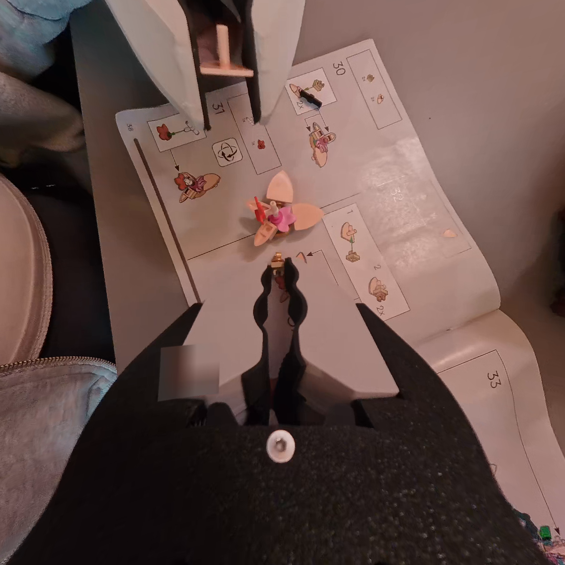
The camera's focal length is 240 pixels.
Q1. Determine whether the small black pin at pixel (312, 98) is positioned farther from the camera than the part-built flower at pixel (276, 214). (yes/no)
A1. Yes.

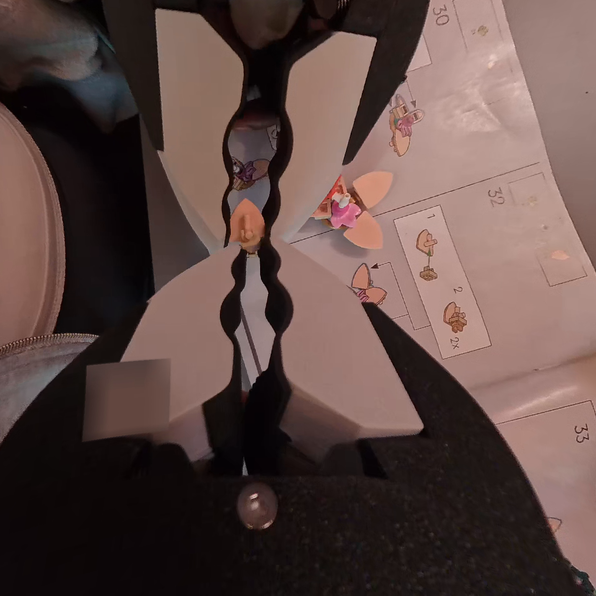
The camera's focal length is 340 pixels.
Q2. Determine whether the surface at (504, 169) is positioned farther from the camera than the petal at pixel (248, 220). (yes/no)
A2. Yes.

